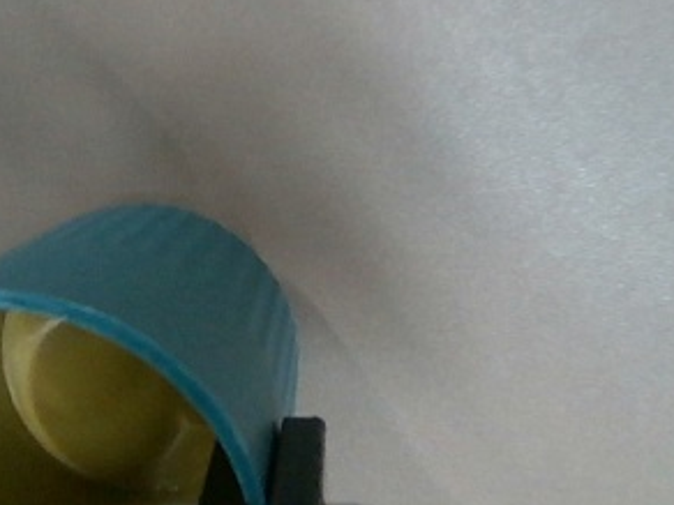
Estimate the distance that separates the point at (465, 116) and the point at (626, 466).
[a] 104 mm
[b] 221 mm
a
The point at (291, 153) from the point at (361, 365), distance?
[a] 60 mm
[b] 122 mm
a
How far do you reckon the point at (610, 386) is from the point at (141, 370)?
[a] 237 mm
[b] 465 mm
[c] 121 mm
c
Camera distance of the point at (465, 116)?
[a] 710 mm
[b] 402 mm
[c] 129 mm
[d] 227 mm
d
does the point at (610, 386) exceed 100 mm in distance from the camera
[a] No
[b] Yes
b
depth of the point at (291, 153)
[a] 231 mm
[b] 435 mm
a
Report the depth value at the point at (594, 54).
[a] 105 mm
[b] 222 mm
b
